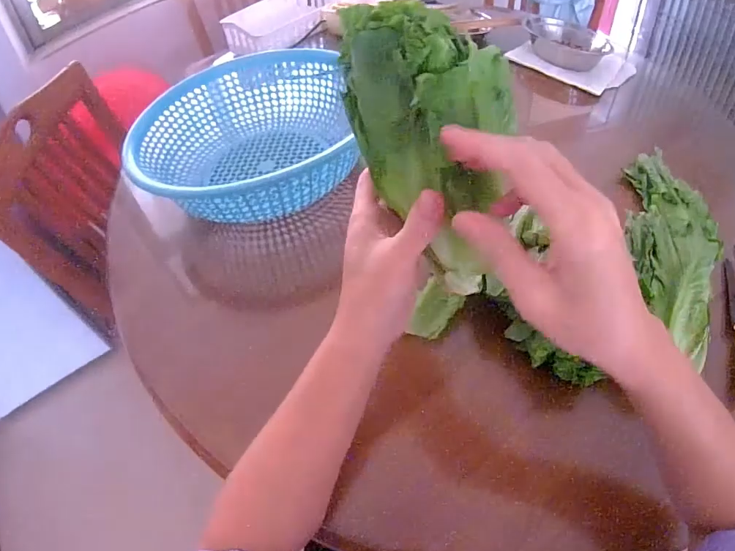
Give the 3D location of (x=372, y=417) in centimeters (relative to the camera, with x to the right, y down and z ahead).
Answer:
(0.6, 13.4, 41.0)

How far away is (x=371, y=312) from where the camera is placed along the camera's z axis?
304 mm

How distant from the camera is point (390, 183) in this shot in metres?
0.299

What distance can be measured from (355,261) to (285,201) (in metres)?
0.207

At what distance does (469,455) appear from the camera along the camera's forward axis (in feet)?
1.311

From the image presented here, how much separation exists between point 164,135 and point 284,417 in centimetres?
45.3

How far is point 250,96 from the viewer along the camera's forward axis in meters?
0.629

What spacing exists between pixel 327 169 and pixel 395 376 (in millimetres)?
227

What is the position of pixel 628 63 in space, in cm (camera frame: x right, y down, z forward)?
(58.4, -51.5, 81.4)

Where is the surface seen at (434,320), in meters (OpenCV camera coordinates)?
(0.064, 0.042, 0.425)

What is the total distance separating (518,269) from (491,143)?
0.207 feet

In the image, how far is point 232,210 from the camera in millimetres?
471

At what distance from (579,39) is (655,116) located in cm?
200.9

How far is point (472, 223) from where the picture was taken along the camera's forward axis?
0.740 ft

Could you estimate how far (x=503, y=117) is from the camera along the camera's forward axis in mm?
277

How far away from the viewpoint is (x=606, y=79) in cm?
75.4

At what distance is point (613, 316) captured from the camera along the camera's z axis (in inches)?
7.79
